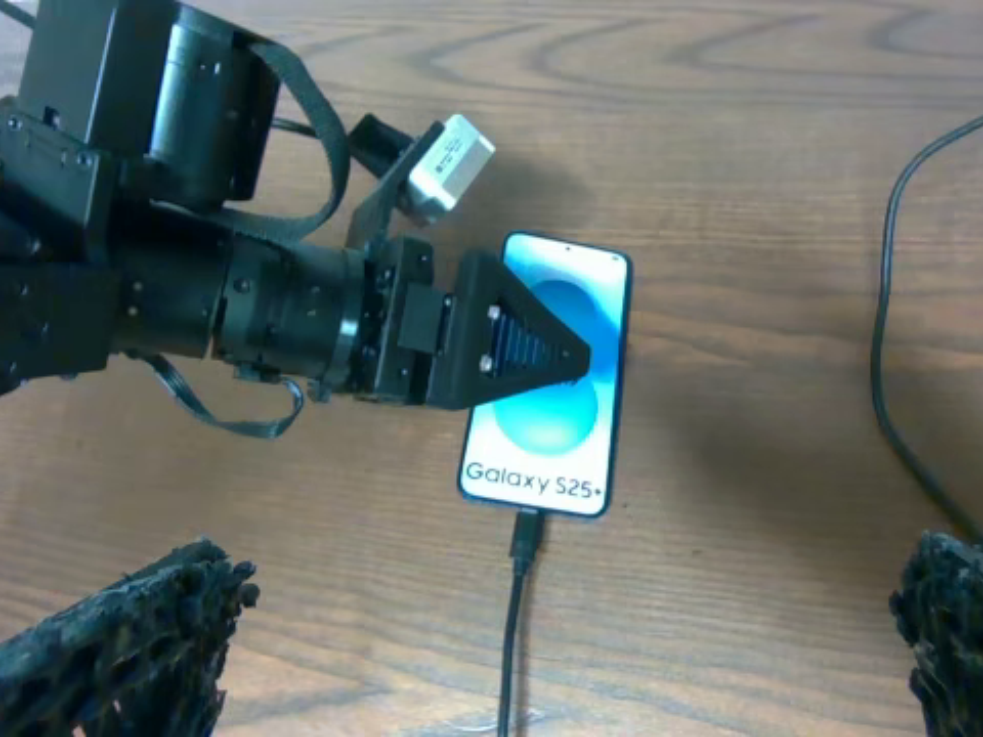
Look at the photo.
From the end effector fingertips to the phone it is 0.251 m.
